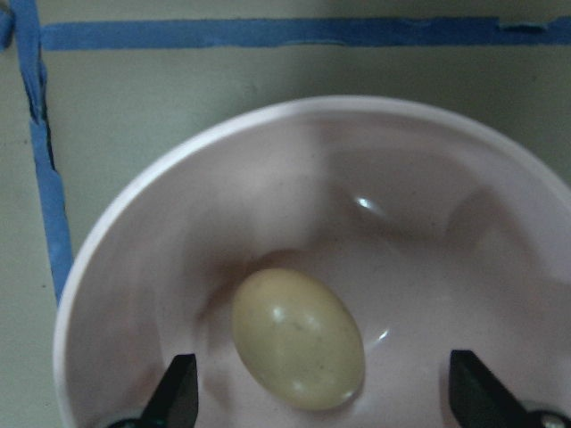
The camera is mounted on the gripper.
how far up or down should you move the gripper, in its own frame, to line up on the egg at (298,342)? Answer in a sentence.
Offset is 1.5 centimeters up.
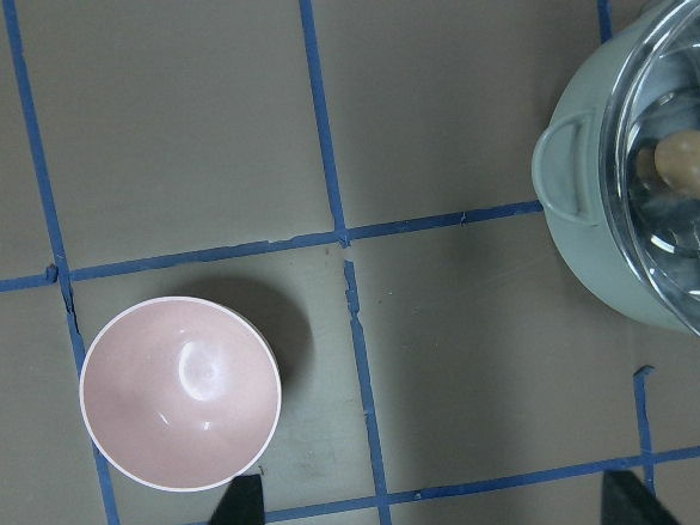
how far up or down should you move the gripper, in its own frame, to line up on the egg at (697,166)? Answer in a sentence.
Offset is 11.7 centimeters up.
